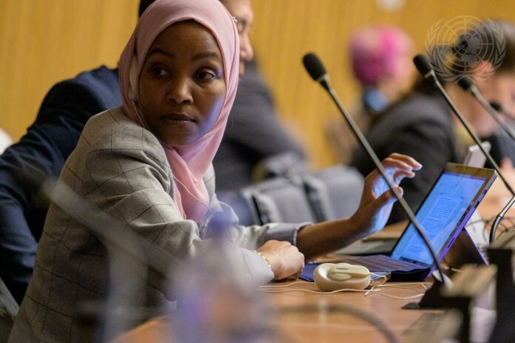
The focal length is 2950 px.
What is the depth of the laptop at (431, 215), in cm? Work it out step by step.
Edges: (486, 168), (383, 272)
Real size ~ 19.2 cm
Apparent size = sqrt((486 - 383)**2 + (272 - 168)**2) = 146 px
Depth = focal length * real size / apparent size = 2950 * 19.2 / 146 = 387.9 cm
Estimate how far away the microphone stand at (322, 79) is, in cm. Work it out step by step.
Edges: (305, 53), (447, 286)
Real size ~ 34.3 cm
Apparent size = sqrt((447 - 305)**2 + (286 - 53)**2) = 273 px
Depth = focal length * real size / apparent size = 2950 * 34.3 / 273 = 370.6 cm
